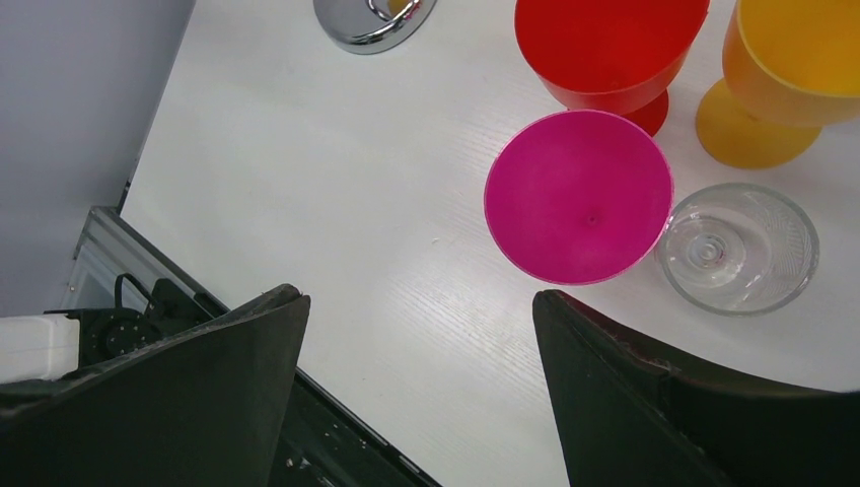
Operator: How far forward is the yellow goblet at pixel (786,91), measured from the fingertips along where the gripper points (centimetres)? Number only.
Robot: 7.8
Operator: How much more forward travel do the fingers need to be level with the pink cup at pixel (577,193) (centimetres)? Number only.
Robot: 12.4
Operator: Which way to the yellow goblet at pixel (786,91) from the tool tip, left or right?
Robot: right
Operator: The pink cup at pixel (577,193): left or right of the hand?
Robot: right
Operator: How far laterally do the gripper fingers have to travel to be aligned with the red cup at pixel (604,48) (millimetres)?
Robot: right: 111
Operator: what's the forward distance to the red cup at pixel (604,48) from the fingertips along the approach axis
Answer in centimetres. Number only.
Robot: 18.0
